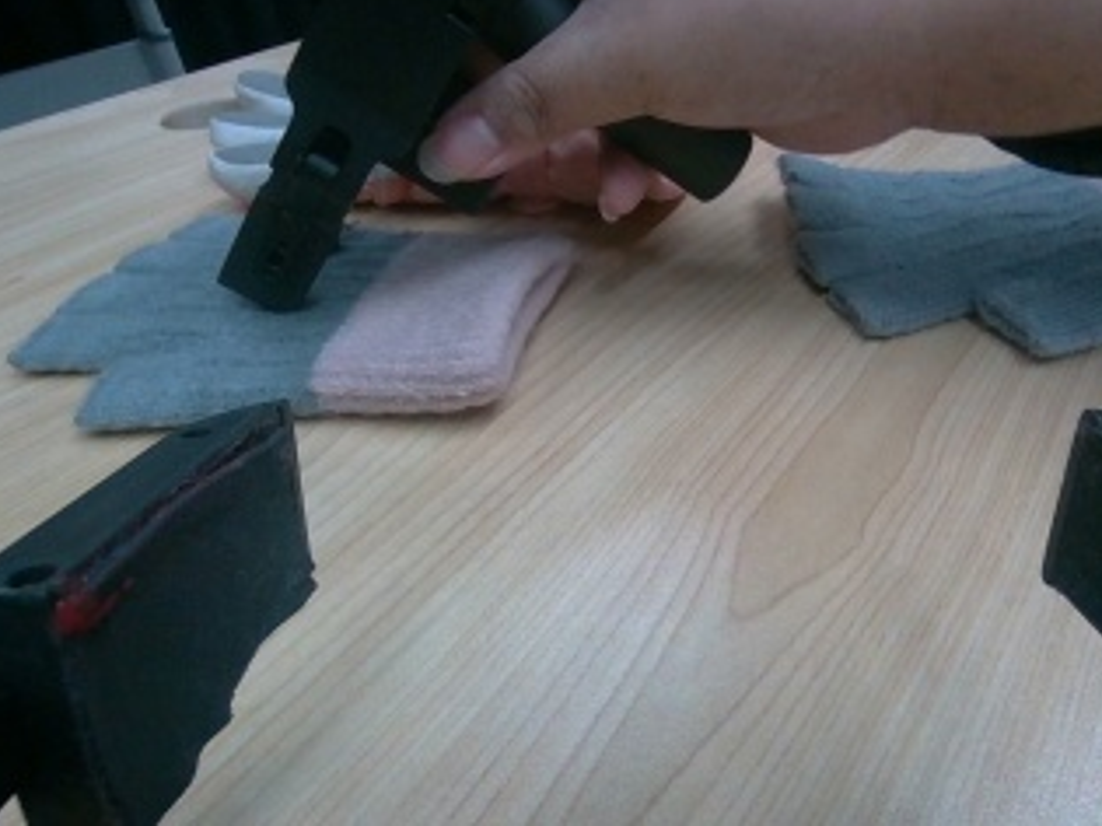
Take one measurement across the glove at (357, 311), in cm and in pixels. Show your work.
Physical size ~ 15.9 cm
Opposite edges: (35, 331), (552, 300)
Size in pixels = sqrt((552 - 35)**2 + (331 - 300)**2) = 518 px
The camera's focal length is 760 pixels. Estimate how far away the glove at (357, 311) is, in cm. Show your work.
Distance = focal length * physical size / size in pixels = 760 * 15.9 / 518 = 23.3 cm
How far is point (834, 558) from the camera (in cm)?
15.9
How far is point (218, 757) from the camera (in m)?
0.133
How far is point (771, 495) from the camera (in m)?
0.173
